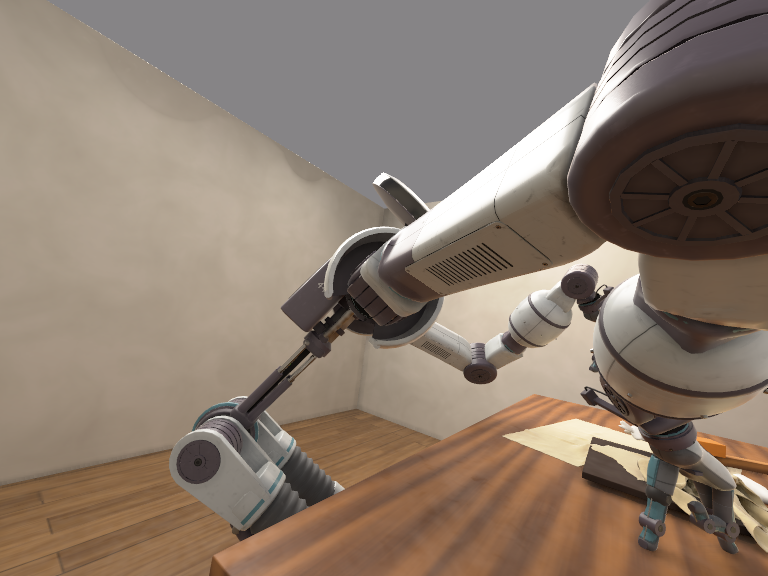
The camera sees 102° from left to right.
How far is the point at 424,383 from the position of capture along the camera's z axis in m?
3.08

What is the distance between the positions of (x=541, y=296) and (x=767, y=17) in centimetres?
86.7

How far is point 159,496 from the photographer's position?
61.71 inches

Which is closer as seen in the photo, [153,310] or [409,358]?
[153,310]

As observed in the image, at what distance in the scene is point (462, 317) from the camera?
295.4 centimetres

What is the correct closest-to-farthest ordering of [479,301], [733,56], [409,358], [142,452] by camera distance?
1. [733,56]
2. [142,452]
3. [479,301]
4. [409,358]

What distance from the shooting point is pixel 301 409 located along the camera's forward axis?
9.512 feet

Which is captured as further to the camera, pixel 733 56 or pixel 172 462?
pixel 172 462

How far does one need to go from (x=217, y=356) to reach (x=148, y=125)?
1.54 meters

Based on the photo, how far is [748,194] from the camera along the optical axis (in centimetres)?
13.4

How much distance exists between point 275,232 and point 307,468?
2.13m

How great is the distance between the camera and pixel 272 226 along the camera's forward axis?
257.3 centimetres

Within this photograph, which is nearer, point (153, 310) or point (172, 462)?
point (172, 462)

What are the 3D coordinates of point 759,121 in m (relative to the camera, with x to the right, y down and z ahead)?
(0.137, -0.061, 0.114)

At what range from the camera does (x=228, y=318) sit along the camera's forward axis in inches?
91.27

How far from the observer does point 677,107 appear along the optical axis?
0.12 meters

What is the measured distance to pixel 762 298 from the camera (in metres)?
0.20

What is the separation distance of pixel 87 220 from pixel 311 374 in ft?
6.48

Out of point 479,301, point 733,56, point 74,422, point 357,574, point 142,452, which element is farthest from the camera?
point 479,301

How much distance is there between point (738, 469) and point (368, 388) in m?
2.90

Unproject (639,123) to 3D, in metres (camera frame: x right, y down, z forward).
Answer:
(0.108, -0.069, 0.132)

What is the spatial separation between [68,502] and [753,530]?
2.33 meters

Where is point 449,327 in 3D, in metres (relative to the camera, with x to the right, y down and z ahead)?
(0.632, 0.381, 3.015)
